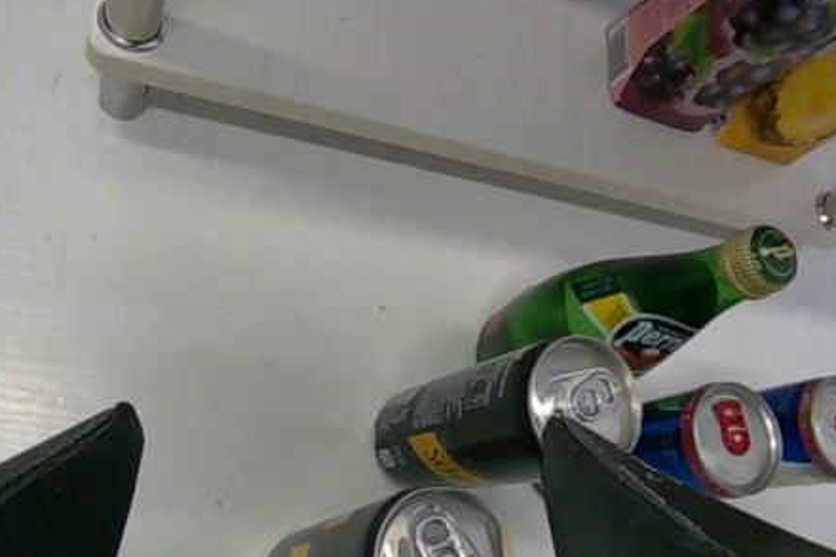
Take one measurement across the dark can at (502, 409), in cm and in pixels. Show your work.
Physical size ≈ 5.2 cm
Opposite edges: (486, 361), (526, 482)
Size in the image = √((526 − 486)² + (482 − 361)²) = 127 px
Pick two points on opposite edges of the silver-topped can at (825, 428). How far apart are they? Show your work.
Physical size ≈ 4.8 cm
Opposite edges: (818, 379), (833, 479)
Size in the image = √((833 − 818)² + (479 − 379)²) = 101 px
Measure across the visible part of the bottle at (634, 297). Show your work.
Physical size ≈ 5.2 cm
Opposite edges: (626, 260), (650, 367)
Size in the image = √((650 − 626)² + (367 − 260)²) = 110 px
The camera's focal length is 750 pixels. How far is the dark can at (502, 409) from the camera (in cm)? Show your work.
Depth = focal length × physical size ÷ size in the image = 750 × 5.2 ÷ 127 = 30.7 cm
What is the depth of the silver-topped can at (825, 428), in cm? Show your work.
Depth = focal length × physical size ÷ size in the image = 750 × 4.8 ÷ 101 = 35.6 cm
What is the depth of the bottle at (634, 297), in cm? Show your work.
Depth = focal length × physical size ÷ size in the image = 750 × 5.2 ÷ 110 = 35.5 cm
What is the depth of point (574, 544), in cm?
12.6
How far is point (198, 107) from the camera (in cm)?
41.8
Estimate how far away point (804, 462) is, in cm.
35.7
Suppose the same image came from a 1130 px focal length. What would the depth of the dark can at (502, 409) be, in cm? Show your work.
Depth = focal length × physical size ÷ size in the image = 1130 × 5.2 ÷ 127 = 46.3 cm
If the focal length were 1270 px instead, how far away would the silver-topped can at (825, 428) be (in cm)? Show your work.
Depth = focal length × physical size ÷ size in the image = 1270 × 4.8 ÷ 101 = 60.4 cm
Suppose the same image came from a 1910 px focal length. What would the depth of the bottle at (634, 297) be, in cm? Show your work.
Depth = focal length × physical size ÷ size in the image = 1910 × 5.2 ÷ 110 = 90.3 cm
